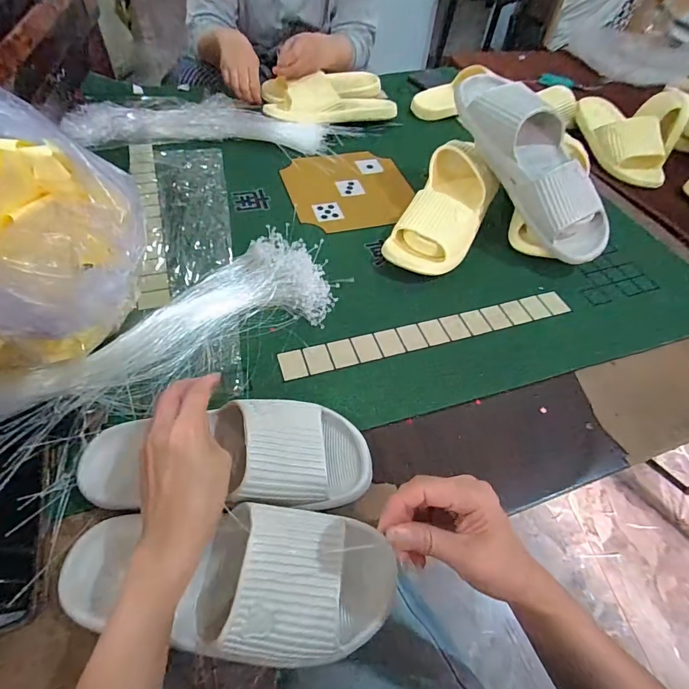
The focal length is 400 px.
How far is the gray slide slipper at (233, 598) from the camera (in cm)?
30.8
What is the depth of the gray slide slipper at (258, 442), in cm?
36.6
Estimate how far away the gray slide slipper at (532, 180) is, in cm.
56.0
